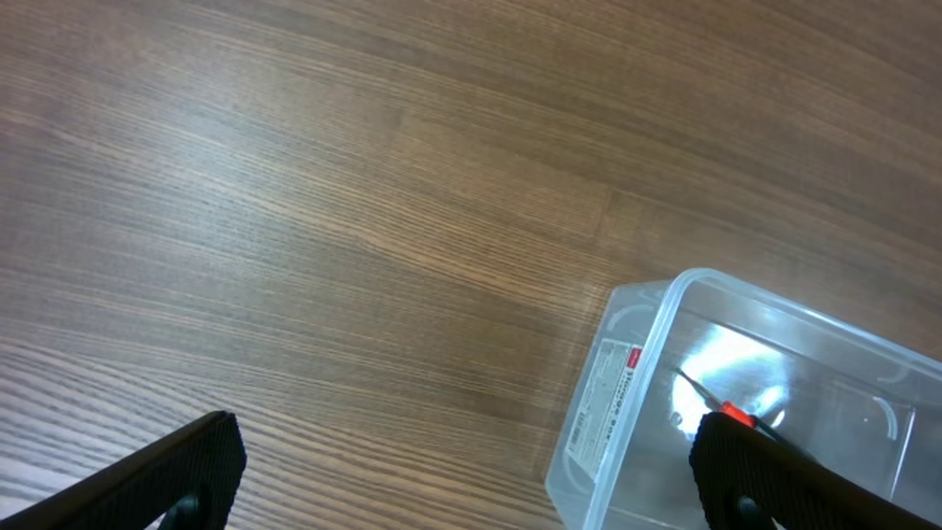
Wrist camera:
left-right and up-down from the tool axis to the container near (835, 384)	Right 12in / down 7in
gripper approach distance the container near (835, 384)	9in
